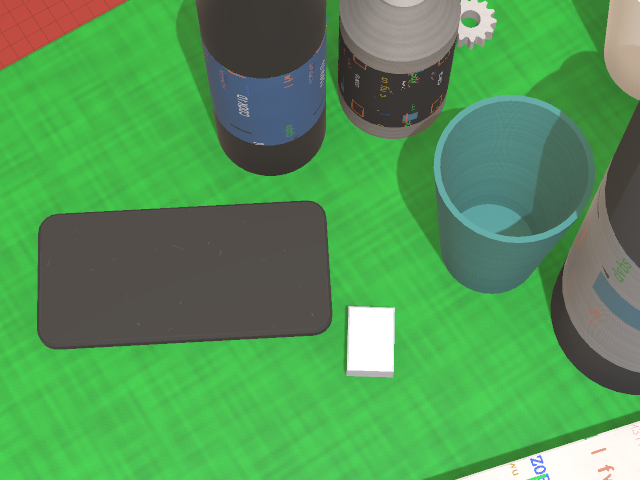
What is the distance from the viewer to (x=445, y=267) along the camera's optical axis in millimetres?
756

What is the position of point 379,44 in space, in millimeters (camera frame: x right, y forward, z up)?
(29, 695, 95)

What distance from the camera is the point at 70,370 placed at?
73.7 cm

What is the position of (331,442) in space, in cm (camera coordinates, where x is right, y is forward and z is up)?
(0.6, 72.3, -10.2)

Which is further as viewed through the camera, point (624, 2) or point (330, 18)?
point (330, 18)

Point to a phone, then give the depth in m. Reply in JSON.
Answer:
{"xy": [183, 275], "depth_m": 0.746}

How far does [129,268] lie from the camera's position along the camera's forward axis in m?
0.748

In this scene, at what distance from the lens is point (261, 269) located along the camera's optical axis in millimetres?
747

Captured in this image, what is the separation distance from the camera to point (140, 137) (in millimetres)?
783

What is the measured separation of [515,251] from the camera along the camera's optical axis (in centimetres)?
66.3

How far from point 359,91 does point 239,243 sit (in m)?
0.101

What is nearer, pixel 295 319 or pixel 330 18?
pixel 295 319

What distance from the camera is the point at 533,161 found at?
71.4 centimetres

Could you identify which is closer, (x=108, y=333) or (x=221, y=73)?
(x=221, y=73)

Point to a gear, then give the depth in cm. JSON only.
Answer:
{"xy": [482, 20], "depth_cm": 79.8}

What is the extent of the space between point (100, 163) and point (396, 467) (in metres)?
0.229

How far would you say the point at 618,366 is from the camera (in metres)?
0.697

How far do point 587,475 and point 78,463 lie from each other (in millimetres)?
251

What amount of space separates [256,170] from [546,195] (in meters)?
0.156
